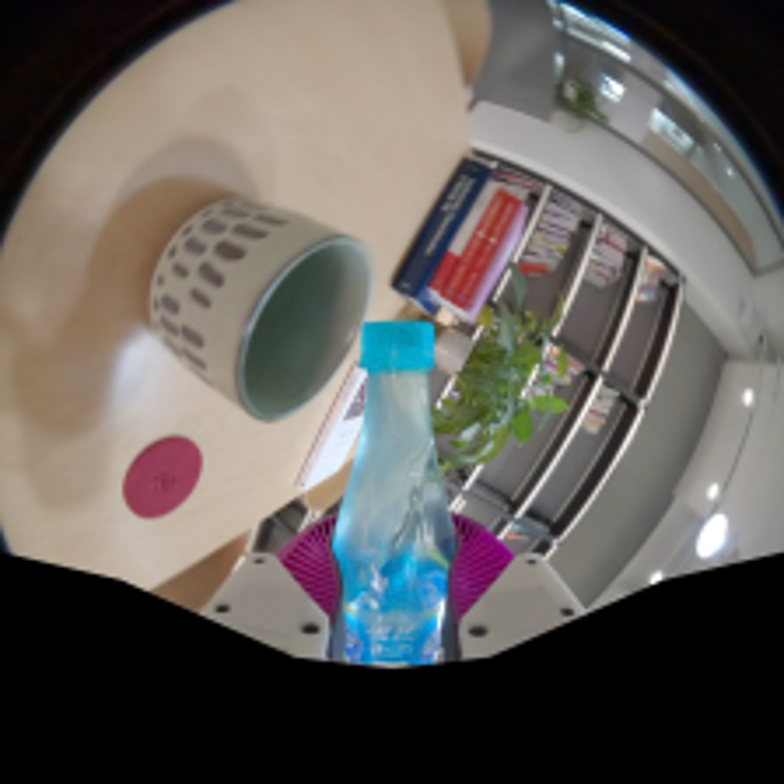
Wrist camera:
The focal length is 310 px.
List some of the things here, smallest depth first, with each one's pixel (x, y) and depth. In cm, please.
- white ceramic cup: [257, 302]; 9.2 cm
- red round coaster: [166, 474]; 18.8 cm
- red book: [512, 204]; 37.2 cm
- red book: [495, 208]; 37.7 cm
- blue book: [456, 201]; 37.8 cm
- red book: [446, 267]; 40.5 cm
- green potted plant: [502, 393]; 53.9 cm
- white ceramic cup: [453, 348]; 65.4 cm
- gray bookshelf: [547, 481]; 194.7 cm

